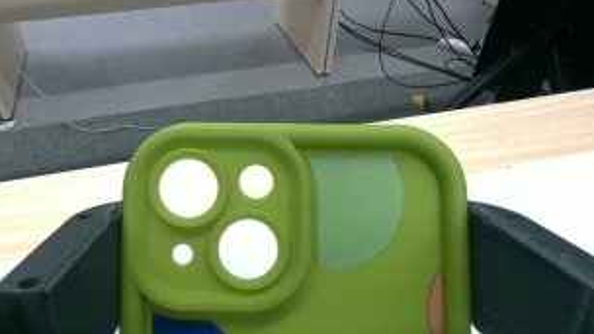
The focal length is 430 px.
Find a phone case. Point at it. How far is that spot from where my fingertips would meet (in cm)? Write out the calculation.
Where the fingertips would meet: at (291, 223), depth: about 11.4 cm
Phone case: at (294, 249), depth: about 9.0 cm
Forward = object depth - fingertip depth = 9.0 - 11.4 = -2.4 cm
Right of the fingertips: about -0.1 cm
Down from the fingertips: about 0.4 cm
Straight-line distance = sqrt(forward^2 + right^2 + down^2) = sqrt((-2.4)^2 + (-0.1)^2 + 0.4^2) = 2.4 cm
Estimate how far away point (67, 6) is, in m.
1.284
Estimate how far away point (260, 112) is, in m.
1.484
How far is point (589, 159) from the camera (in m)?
0.319
